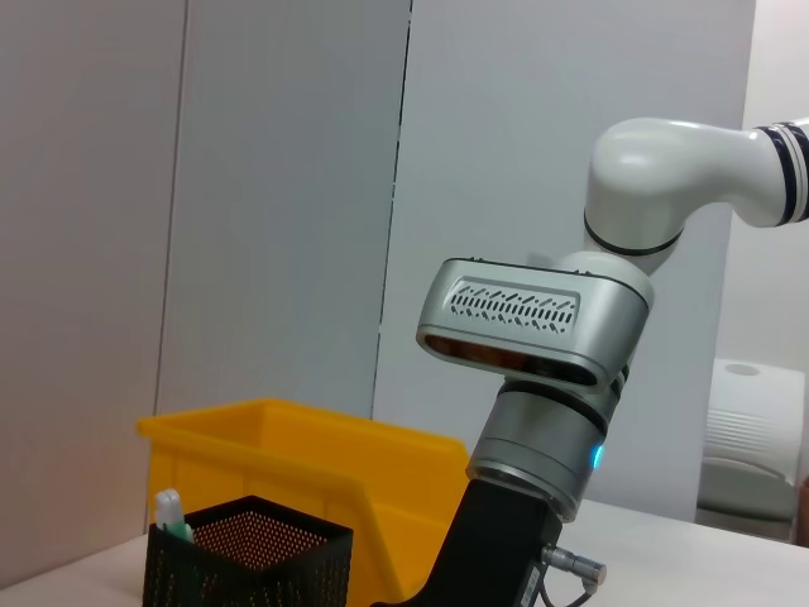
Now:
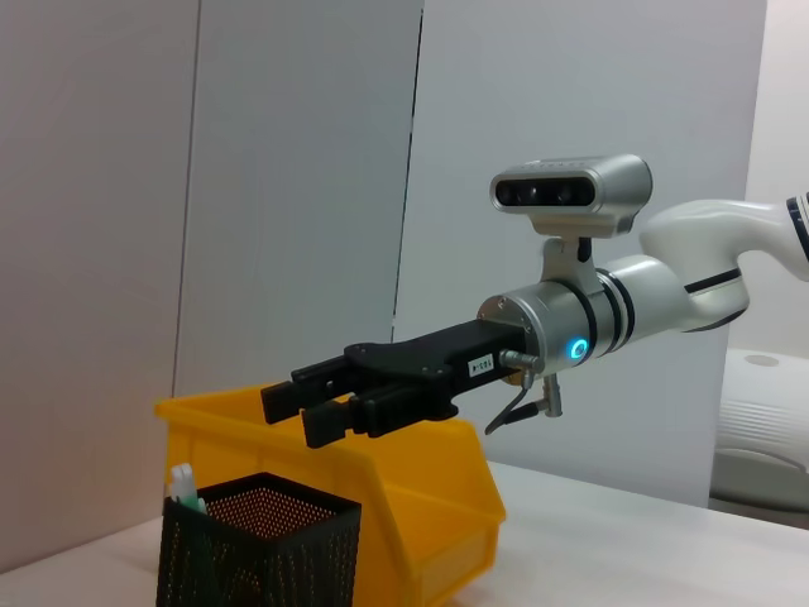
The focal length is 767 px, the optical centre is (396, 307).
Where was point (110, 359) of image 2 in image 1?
[91, 376]
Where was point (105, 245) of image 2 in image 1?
[87, 260]
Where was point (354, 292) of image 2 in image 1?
[340, 305]
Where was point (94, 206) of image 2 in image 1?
[75, 219]
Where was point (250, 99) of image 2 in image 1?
[236, 110]
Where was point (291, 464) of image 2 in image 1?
[278, 486]
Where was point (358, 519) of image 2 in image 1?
[349, 545]
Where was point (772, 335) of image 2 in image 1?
[753, 345]
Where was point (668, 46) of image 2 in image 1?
[654, 59]
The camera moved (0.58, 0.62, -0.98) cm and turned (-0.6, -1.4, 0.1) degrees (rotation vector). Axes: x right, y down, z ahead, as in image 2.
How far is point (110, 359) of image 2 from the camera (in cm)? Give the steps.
In image 1: (91, 376)
Lens distortion: small
With the camera's turn undone = (91, 376) rotated by (0.6, 1.4, -0.1) degrees = (113, 368)
Disparity in y = 368 - 359 = 9 px, too small to triangulate
Estimated depth: about 59.0 cm
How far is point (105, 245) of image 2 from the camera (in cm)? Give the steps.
In image 1: (87, 260)
Lens distortion: small
With the camera's turn undone = (87, 260) rotated by (0.6, 1.4, -0.1) degrees = (108, 253)
Disparity in y = 253 - 245 = 8 px, too small to triangulate
Estimated depth: about 57.3 cm
